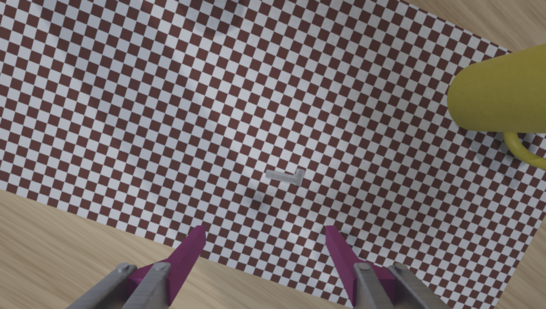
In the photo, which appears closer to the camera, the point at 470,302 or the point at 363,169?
the point at 363,169

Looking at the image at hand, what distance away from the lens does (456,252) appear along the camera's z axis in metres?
0.259

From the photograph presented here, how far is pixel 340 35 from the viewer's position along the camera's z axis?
0.733 feet

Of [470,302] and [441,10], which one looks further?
[470,302]

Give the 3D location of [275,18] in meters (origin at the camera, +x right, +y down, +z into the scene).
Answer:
(0.003, -0.128, 0.219)

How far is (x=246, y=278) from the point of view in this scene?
10.02 inches

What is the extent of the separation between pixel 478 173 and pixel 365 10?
0.206m

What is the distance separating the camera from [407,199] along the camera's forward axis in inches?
9.78

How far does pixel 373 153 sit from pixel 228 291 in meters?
0.216

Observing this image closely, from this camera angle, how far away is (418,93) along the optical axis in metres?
0.234

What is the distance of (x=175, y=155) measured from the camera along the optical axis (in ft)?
0.764

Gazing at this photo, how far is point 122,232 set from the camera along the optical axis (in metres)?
0.242

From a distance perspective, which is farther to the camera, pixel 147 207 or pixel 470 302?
pixel 470 302

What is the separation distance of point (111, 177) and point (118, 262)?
0.092 metres

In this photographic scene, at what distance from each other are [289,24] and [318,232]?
0.693ft

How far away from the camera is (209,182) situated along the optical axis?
238mm

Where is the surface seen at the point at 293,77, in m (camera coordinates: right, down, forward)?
(0.020, -0.075, 0.227)
